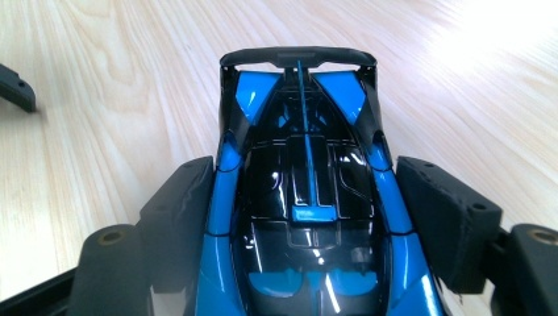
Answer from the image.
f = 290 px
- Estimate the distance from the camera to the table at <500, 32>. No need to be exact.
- around 22cm
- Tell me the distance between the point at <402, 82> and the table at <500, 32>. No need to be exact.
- around 10cm
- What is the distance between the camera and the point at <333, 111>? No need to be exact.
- around 9cm
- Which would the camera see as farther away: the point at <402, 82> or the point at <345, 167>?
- the point at <402, 82>
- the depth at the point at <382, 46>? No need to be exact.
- around 21cm
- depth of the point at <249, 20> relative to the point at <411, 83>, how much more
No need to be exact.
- around 4cm
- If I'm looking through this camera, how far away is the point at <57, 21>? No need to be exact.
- around 25cm
